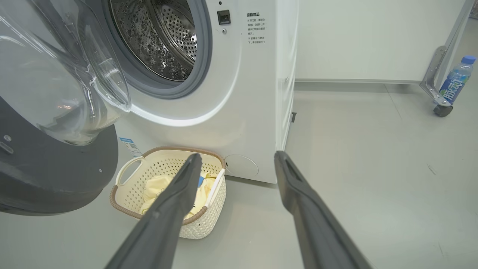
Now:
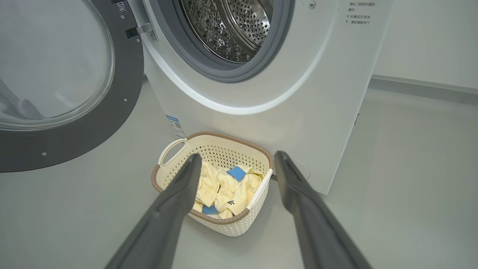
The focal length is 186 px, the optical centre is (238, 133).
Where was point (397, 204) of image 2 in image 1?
[333, 181]
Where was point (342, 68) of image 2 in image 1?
[255, 77]
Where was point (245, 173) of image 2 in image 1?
[204, 178]
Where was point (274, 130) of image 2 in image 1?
[220, 135]
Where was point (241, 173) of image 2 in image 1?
[200, 179]
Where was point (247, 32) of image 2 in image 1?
[189, 53]
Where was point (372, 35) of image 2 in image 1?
[268, 51]
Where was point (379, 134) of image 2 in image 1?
[315, 127]
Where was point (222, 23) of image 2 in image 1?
[164, 47]
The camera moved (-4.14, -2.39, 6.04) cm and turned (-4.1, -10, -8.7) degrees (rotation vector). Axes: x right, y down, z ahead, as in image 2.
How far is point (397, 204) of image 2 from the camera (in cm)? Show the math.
Same point in image 1: (333, 181)
Lens distortion: too large to triangulate
Estimated depth: about 45.4 cm
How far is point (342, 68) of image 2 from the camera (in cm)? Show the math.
Same point in image 1: (255, 77)
Lens distortion: small
Without the rotation = (255, 77) rotated by (4.1, 10, 8.7) degrees = (299, 66)
Disparity in x = 299 - 342 = -43 px
Pixels from centre = 299 - 238 = 61 px
Depth = (focal length * move right - pixels from centre * move ahead) / disparity = (186 * (-4.14) - 61 * 6.04) / (-43) = (-770.04 - 368.44) / (-43) = -1138.48 / (-43) = 26.5 cm
